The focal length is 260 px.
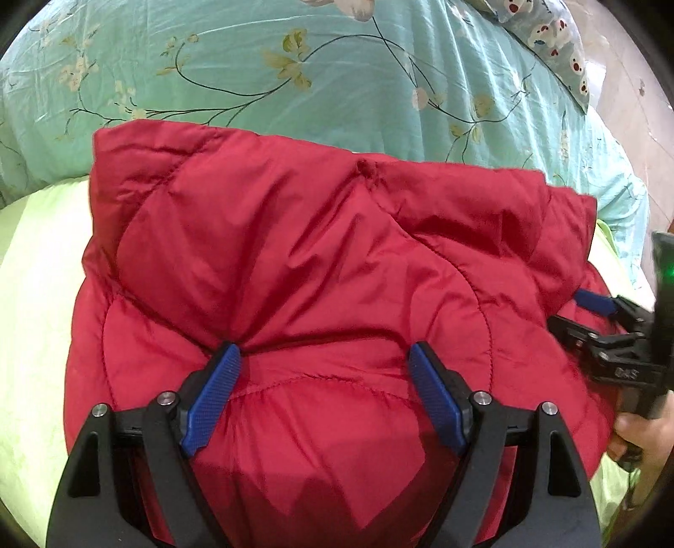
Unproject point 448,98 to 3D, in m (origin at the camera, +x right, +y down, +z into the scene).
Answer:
(0.156, -0.228, 0.242)

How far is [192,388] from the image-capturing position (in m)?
0.07

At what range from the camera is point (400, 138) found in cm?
28.8

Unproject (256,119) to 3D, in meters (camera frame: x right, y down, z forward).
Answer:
(-0.073, -0.170, 0.233)

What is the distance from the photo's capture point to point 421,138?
29.0 centimetres

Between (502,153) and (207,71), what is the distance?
424mm

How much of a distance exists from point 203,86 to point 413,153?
0.27 m

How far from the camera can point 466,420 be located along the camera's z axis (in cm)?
6.3

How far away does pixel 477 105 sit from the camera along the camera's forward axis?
0.25 meters

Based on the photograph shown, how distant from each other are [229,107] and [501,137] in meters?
0.38

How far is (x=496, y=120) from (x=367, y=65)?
0.22 m

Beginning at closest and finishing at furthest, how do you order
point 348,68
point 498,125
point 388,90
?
point 348,68, point 388,90, point 498,125

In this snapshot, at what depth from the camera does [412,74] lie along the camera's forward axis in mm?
217

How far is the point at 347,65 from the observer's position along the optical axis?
0.663 feet

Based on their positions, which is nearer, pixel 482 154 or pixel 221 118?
pixel 221 118

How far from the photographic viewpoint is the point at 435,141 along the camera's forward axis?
0.963ft

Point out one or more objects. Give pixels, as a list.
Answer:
- lime-green bed sheet (38, 261)
- puffy red quilted jacket (319, 261)

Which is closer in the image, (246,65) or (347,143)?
(246,65)
